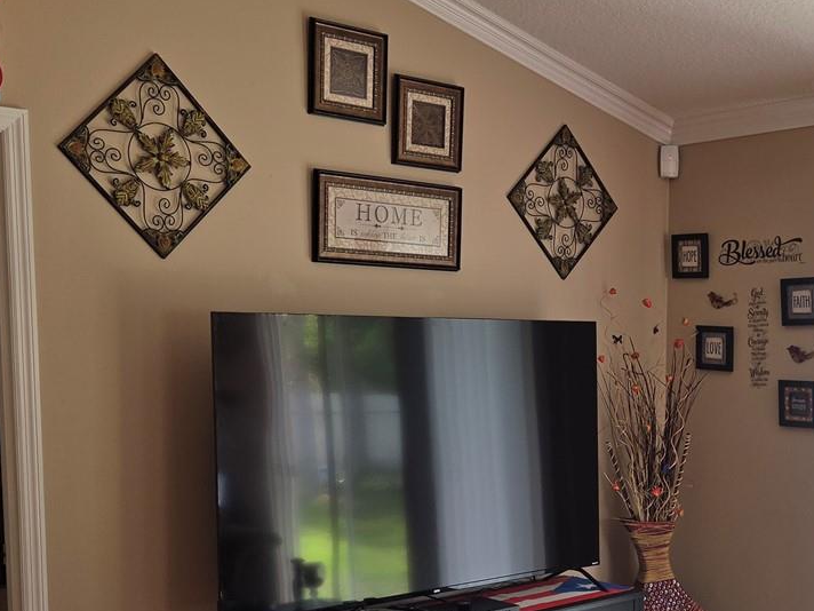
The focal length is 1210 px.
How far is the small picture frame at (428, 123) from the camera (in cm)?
408.8
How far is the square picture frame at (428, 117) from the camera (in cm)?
408.8
